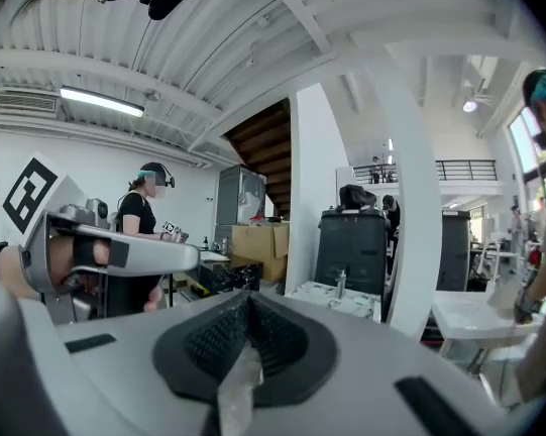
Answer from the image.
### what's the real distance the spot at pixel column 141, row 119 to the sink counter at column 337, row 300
About 3.48 m apart.

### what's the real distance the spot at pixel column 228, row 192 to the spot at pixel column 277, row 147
About 1.11 m apart.

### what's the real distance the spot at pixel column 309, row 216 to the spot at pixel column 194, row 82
About 2.11 m apart.

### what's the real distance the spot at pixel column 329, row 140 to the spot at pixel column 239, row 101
About 1.49 m apart.

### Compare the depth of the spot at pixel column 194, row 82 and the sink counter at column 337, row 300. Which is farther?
The spot at pixel column 194, row 82 lies farther out.

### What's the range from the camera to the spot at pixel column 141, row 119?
1.75 m from the camera.

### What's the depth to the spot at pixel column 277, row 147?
Somewhere near 2.39 m.

